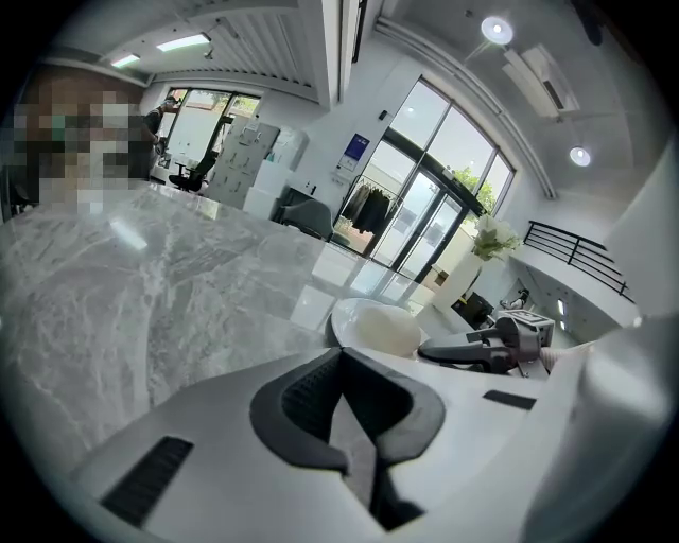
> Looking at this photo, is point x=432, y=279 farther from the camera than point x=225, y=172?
yes
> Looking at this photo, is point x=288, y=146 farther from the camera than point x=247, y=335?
yes
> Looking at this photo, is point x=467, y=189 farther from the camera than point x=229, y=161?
yes
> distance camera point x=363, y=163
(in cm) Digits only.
255
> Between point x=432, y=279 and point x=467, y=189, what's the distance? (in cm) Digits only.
227
